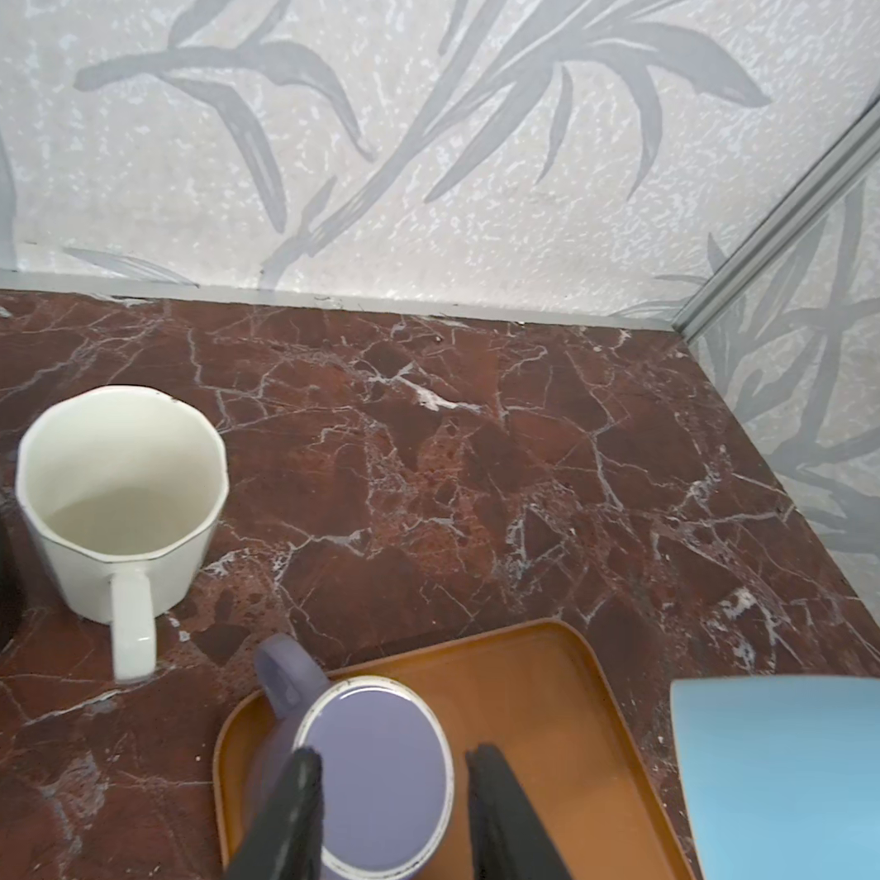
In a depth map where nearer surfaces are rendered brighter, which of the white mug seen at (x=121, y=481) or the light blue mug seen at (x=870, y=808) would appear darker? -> The white mug
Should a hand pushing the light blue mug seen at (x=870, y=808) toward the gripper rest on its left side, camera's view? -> No
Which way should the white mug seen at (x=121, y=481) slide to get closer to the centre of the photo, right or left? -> Right
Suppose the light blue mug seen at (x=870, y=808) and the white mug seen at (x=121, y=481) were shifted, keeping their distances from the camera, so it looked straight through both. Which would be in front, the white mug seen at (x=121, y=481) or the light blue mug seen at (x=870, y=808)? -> The light blue mug
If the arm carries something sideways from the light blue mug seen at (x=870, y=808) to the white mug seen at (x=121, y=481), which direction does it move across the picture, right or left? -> Left
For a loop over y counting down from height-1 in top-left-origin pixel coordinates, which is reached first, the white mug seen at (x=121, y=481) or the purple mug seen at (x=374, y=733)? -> The purple mug
